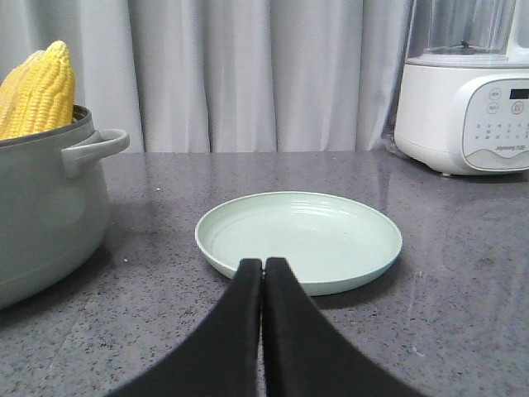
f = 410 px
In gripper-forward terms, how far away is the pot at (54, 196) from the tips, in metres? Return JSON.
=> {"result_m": 0.195}
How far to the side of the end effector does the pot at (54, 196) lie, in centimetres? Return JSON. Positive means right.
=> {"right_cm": -16.0}
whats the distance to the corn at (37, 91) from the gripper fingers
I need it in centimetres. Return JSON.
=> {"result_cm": 34.6}
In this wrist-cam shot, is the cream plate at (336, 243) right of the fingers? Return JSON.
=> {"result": true}
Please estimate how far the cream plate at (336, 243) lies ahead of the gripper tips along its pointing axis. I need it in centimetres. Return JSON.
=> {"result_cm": 27.1}
